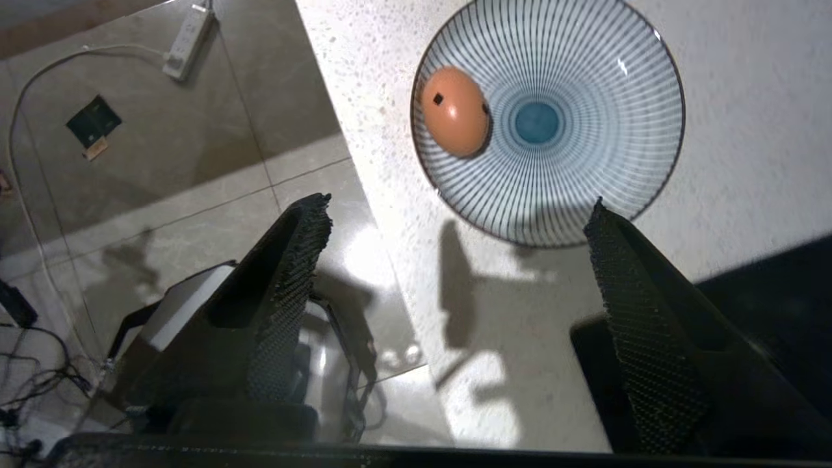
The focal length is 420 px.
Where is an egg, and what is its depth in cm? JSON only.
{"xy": [454, 112], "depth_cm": 26.1}
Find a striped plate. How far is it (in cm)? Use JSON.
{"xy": [624, 58], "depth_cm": 28.5}
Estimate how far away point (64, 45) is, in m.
1.190
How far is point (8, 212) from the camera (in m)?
1.176
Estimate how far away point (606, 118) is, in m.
0.294
